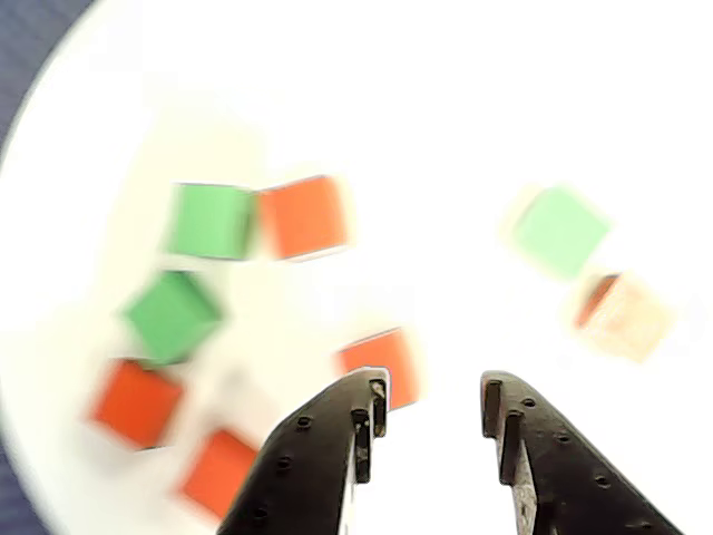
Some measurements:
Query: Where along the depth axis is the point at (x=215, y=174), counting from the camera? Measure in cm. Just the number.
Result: 21.2
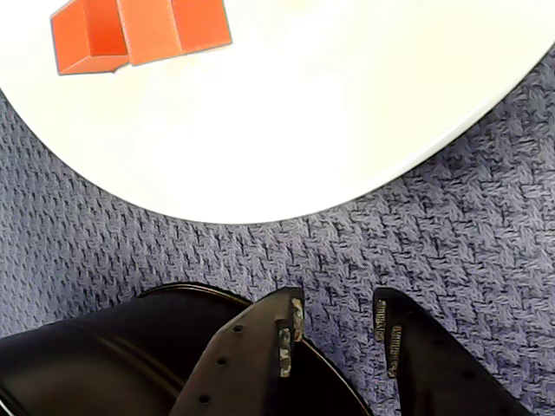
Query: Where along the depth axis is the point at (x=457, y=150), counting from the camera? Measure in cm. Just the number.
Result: 12.5
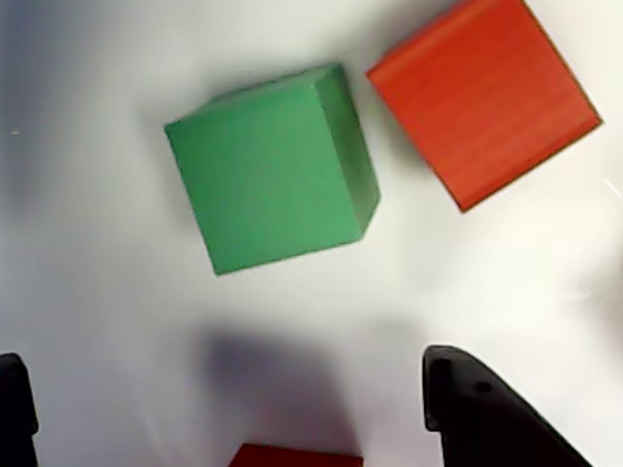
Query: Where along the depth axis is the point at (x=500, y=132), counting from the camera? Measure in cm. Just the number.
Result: 8.9
